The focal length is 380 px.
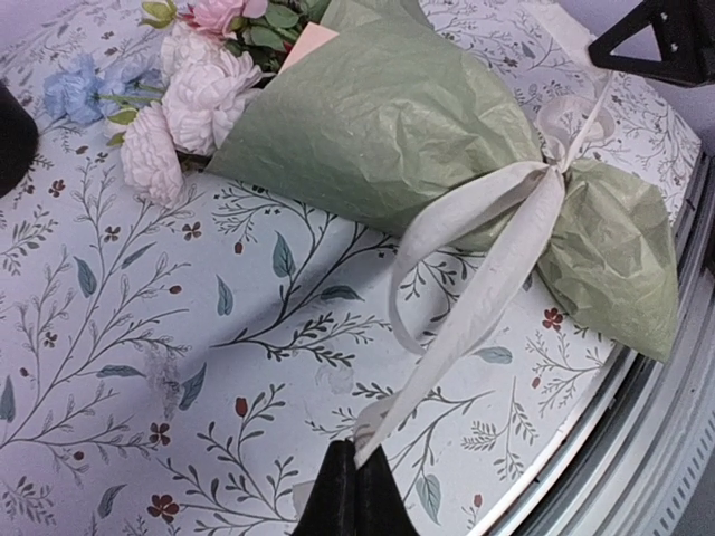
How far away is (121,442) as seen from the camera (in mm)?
183

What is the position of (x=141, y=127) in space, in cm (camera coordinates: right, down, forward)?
(-13.4, -8.5, 20.5)

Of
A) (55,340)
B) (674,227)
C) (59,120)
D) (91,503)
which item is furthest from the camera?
(674,227)

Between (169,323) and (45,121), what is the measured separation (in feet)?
0.828

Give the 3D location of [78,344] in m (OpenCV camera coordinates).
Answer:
(-0.180, 0.053, 0.200)

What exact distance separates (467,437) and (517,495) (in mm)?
61

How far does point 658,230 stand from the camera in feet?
0.637

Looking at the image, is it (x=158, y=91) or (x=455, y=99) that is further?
(x=158, y=91)

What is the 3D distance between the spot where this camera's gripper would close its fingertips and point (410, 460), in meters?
0.131

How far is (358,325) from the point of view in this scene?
23.1cm

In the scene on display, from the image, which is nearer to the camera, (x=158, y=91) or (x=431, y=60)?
(x=431, y=60)

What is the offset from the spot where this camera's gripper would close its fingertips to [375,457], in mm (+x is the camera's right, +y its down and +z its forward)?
(5, -6, -12)

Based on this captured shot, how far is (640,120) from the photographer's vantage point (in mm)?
372

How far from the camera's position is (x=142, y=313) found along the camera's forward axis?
0.707ft

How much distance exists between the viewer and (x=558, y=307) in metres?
0.253

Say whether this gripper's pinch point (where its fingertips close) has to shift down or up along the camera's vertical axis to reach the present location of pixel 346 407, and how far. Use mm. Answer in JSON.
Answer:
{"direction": "down", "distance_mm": 32}

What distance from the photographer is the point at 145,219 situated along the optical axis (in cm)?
23.9

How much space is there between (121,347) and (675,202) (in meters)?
0.539

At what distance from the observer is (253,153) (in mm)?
207

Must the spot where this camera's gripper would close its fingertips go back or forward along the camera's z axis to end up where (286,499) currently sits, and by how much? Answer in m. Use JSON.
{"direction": "forward", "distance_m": 0.092}

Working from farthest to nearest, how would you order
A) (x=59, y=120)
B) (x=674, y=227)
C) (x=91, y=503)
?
1. (x=674, y=227)
2. (x=59, y=120)
3. (x=91, y=503)

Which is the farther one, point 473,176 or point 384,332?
point 384,332

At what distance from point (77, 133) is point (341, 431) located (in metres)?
0.321

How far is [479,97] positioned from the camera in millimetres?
192

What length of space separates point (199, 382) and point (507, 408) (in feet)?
0.633

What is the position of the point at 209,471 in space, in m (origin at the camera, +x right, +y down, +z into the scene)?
(-0.083, 0.120, 0.186)

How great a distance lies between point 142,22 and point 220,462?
439 millimetres
